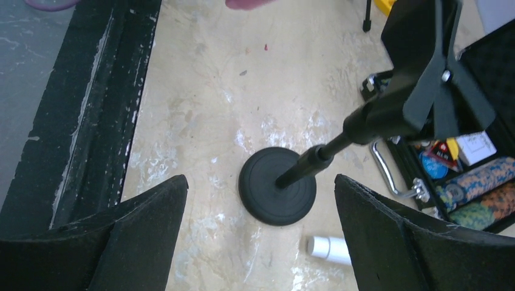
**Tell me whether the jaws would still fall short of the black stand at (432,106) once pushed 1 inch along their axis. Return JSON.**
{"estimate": false}

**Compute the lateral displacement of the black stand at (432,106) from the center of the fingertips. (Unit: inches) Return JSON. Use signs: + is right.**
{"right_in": 3.1}

